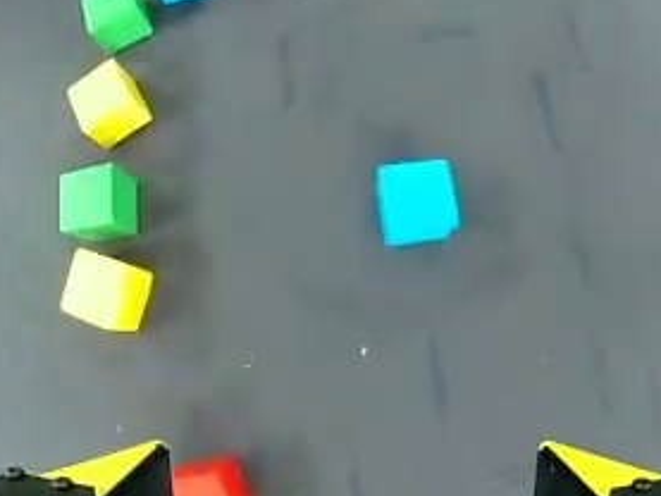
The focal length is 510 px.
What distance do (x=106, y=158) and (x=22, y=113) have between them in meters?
0.078

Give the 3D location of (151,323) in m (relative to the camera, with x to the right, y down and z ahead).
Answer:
(-0.088, 0.036, 0.236)

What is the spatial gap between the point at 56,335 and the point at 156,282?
0.220ft

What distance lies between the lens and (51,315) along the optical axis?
0.240 meters

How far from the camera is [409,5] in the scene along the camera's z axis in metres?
0.255

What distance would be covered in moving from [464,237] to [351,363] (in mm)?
79

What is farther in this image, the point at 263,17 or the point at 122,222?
the point at 263,17

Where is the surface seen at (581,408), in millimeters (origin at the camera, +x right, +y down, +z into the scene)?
(122, 78, 216)

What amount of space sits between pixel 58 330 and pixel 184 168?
0.359 ft

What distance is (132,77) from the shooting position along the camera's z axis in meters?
0.259

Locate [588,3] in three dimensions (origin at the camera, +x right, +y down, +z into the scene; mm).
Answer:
(152, -152, 251)

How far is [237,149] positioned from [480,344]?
15.2 centimetres

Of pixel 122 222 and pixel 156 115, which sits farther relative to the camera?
pixel 156 115

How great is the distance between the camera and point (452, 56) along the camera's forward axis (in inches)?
9.80

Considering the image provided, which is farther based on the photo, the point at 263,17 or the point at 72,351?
the point at 263,17

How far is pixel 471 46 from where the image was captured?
0.818ft

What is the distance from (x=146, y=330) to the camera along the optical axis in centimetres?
23.5

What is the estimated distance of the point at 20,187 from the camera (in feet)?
0.831

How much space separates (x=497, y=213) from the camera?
9.21 inches

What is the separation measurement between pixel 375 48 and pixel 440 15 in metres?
0.043

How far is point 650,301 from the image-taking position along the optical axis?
0.222 metres
